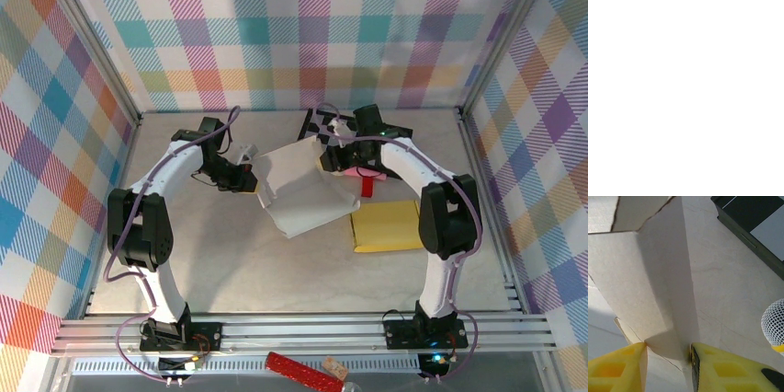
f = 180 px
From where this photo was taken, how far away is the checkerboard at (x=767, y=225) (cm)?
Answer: 16.3
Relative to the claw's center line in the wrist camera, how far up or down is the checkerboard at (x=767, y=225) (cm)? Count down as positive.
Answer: -4.9
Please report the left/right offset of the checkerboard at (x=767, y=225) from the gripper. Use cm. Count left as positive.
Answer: -9.2
